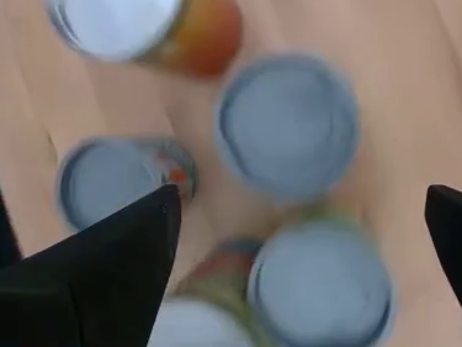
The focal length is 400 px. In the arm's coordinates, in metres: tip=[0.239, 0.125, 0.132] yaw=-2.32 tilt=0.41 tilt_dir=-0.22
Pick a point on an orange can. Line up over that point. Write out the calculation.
Orange can: pixel (139, 9)
Where the gripper would land: (327, 174)
Offset right in the picture ≈ -0.078 m
Offset up in the picture ≈ 0.069 m
Picture right, in the arm's axes = (cos(yaw), sin(yaw)) = (cos(-2.32), sin(-2.32)) = (-0.681, -0.732)
Picture up, in the arm's axes = (-sin(yaw), cos(yaw)) = (0.732, -0.681)
Move = offset right · picture right + offset up · picture up = -0.078 · (-0.681, -0.732) + 0.069 · (0.732, -0.681) = (0.104, 0.010) m
Target = tip + move = (0.239, 0.125) + (0.104, 0.010) = (0.343, 0.135) m
Distance to move = √(0.104² + 0.010²) = 0.104 m
Already lined up (within 0.02 m)? 0.104 ≥ 0.02, so no
